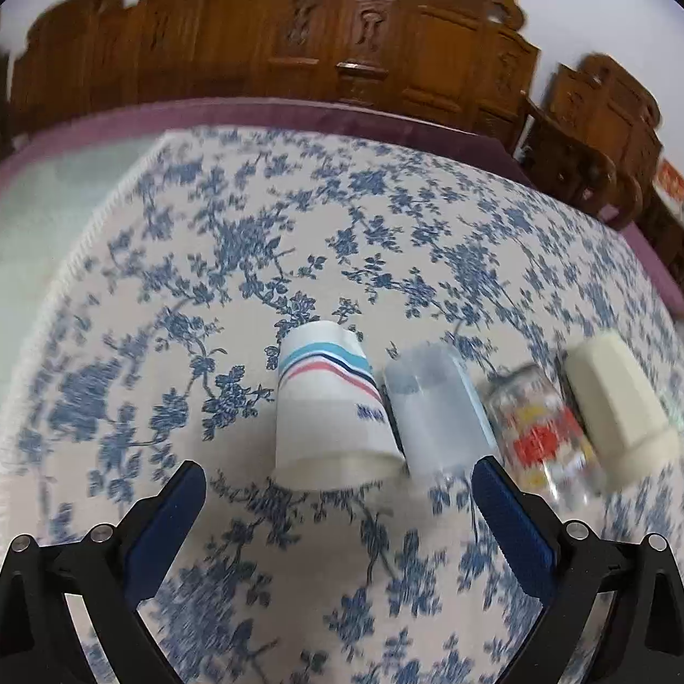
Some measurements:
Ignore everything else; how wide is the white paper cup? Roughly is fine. 2 inches.
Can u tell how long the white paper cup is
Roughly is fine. 4 inches.
